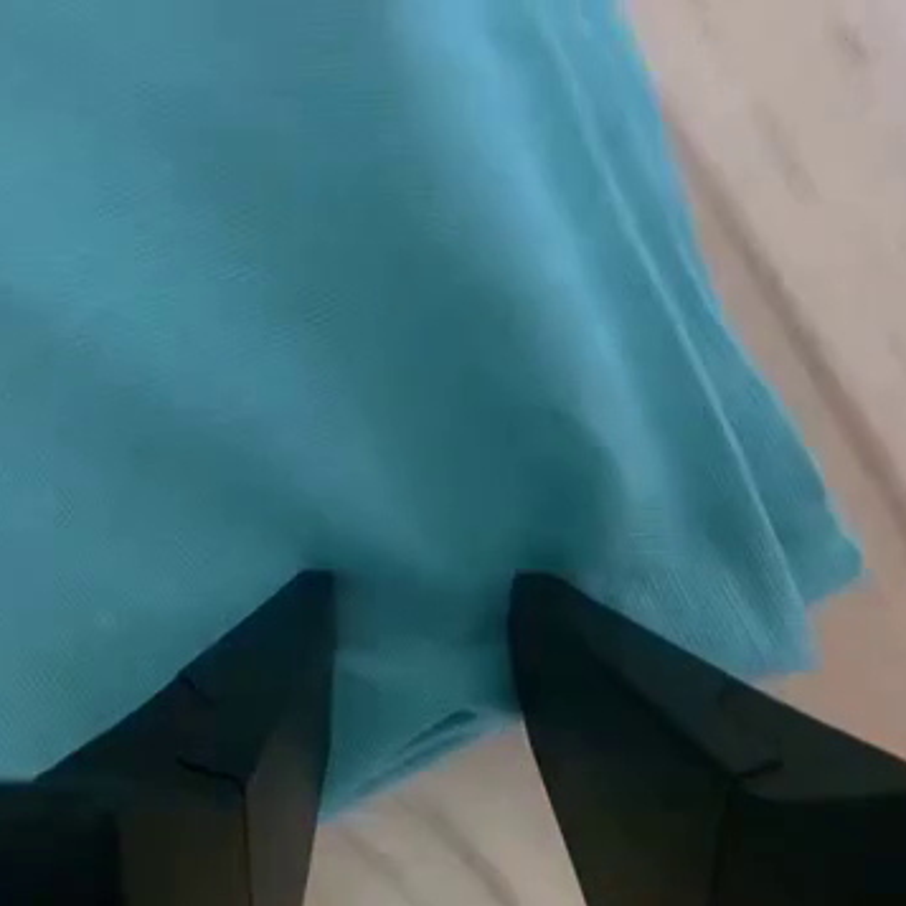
Q1. Where does the cloth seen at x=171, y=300 lie vertically with respect to the gripper's line of approach, according to the wrist camera? Give it in cm. Use signs: + is down.
A1. -3.9

Q2. Quick one: lateral offset from the jaws to the cloth? Give it in cm. Positive means left.
A2. +3.2

Q3. Work out how far the cloth is from the camera's viewpoint. Give it in cm.
A3. 10.2

